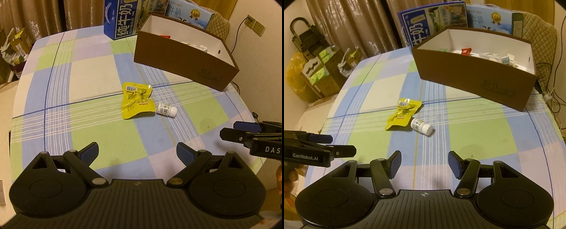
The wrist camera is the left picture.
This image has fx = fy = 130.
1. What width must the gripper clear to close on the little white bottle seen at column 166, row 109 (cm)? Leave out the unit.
2.9
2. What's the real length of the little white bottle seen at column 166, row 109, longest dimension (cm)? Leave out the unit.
4.9
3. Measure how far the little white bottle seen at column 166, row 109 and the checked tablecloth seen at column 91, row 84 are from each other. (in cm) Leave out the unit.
21.1
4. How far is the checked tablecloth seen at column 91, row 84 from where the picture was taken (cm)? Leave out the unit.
34.3
